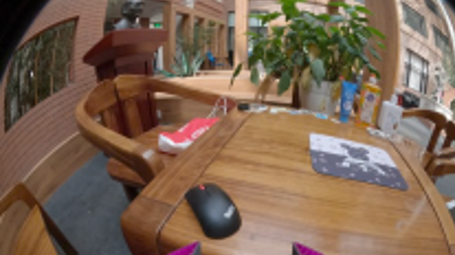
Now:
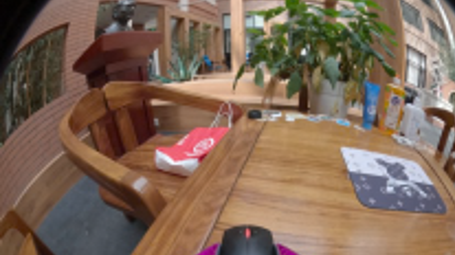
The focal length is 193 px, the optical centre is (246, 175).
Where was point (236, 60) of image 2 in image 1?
[238, 58]
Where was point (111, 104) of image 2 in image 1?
[120, 94]
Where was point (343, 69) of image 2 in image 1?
[332, 70]
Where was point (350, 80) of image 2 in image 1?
[337, 80]
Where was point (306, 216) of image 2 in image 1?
[266, 173]
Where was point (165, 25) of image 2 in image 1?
[171, 20]
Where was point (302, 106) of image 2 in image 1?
[295, 103]
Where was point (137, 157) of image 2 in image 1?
[142, 141]
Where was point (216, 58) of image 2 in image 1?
[219, 55]
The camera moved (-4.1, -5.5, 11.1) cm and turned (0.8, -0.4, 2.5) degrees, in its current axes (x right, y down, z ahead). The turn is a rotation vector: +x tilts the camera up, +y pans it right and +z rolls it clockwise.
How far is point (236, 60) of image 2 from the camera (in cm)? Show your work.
Same point in image 1: (238, 58)
Lens distortion: too large to triangulate
Depth by eye ≈ 402.6 cm
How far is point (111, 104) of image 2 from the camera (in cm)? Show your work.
Same point in image 1: (120, 94)
Lens distortion: too large to triangulate
Depth by eye ≈ 66.6 cm
